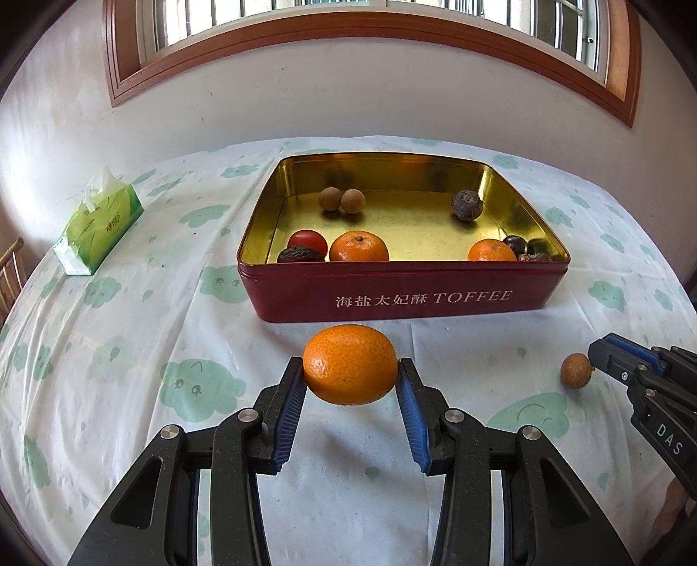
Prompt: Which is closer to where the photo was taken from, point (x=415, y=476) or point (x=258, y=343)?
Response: point (x=415, y=476)

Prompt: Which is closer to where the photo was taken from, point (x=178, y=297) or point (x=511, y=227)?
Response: point (x=178, y=297)

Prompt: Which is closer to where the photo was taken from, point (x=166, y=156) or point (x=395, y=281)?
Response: point (x=395, y=281)

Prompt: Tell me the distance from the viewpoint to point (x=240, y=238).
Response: 24.1cm

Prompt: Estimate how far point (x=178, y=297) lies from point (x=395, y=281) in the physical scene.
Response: 17.6cm

